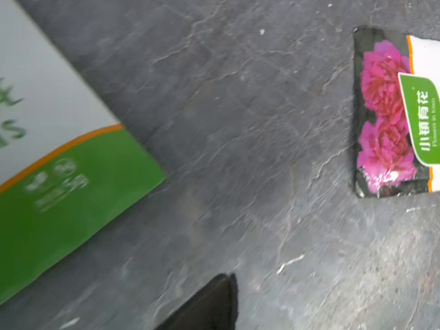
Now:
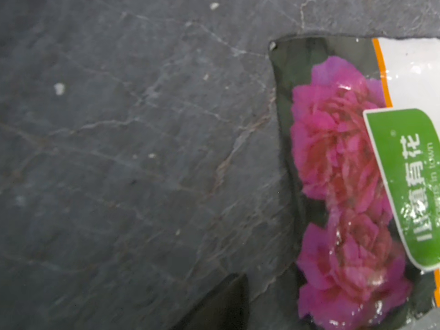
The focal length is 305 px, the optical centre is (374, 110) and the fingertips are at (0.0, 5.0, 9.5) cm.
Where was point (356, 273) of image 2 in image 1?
[387, 153]
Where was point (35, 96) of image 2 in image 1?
[252, 33]
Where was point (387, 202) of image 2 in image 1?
[406, 123]
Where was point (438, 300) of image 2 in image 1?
[430, 188]
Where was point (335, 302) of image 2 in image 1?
[375, 164]
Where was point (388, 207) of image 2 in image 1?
[407, 126]
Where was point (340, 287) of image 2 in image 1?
[379, 157]
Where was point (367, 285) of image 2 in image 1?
[392, 161]
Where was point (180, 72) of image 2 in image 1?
[311, 35]
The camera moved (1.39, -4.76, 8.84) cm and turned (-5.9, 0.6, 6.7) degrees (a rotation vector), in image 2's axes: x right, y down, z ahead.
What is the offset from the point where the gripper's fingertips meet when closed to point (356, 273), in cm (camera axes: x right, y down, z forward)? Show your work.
Same point in image 1: (387, 153)
Lens distortion: small
Corrected for the turn = (387, 153) rotated by (5.9, -0.6, -6.7) degrees = (387, 120)
Parallax in y = 120 - 273 = -153 px
Pixels from centre = 120 - 110 = 10 px
Depth = (focal length * move down - pixels from centre * move ahead) / parallax = (305 * (-4.76) - 10 * 8.84) / (-153) = (-1451.8 - 88.4) / (-153) = -1540.2 / (-153) = 10.1 cm
Right of the camera ~ -0.6 cm
Down from the camera ~ 5.0 cm
Offset = (right, down, depth) - fingertips = (-0.6, 5.0, 10.1) - (0.0, 5.0, 9.5) = (-0.6, 0.0, 0.6) cm
Between the fingers? maybe
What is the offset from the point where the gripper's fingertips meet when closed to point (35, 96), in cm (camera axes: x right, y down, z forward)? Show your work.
Same point in image 1: (252, 33)
Lens distortion: small
Corrected for the turn = (252, 33) rotated by (5.9, -0.6, -6.7) degrees = (234, 14)
Parallax in x = 234 - 35 = 199 px
Pixels from centre = 234 - 374 = -140 px
Depth = (focal length * move right - pixels from centre * move ahead) / parallax = (305 * 1.39 - (-140) * 8.84) / 199 = (423.95 - (-1237.6)) / 199 = 1661.55 / 199 = 8.3 cm
Right of the camera = (x - centre x) * depth / focal length = (35 - 374) * 8.3 / 305 = -9.2 cm
Down from the camera = (y - centre y) * depth / focal length = (96 - 110) * 8.3 / 305 = -0.4 cm
Offset = (right, down, depth) - fingertips = (-9.2, -0.4, 8.3) - (0.0, 5.0, 9.5) = (-9.2, -5.4, -1.2) cm
Between the fingers? no
